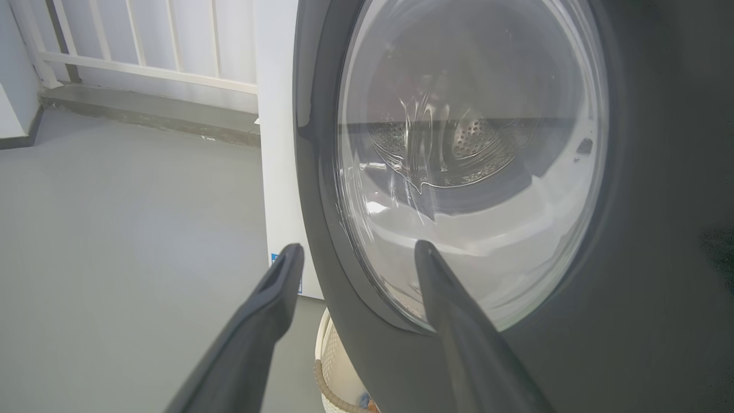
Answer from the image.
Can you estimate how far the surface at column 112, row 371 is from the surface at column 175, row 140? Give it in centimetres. 99 centimetres
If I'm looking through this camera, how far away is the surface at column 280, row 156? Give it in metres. 0.45 metres
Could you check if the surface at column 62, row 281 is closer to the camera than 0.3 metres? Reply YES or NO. NO
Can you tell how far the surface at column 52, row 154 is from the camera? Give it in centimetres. 95 centimetres
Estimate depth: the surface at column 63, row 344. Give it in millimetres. 473 millimetres
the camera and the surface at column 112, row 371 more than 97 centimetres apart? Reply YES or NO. NO
